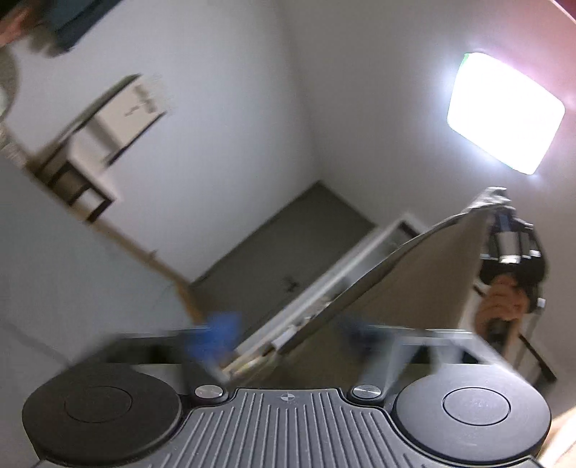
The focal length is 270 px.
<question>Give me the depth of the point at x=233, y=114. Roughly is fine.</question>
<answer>Depth: 71in.</answer>
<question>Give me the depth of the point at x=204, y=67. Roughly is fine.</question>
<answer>Depth: 56in.</answer>
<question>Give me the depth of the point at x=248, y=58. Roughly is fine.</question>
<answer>Depth: 61in.</answer>
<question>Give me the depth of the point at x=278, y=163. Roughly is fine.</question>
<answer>Depth: 96in.</answer>
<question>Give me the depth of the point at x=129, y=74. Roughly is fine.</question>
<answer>Depth: 44in.</answer>
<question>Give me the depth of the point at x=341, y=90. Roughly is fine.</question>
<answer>Depth: 67in.</answer>
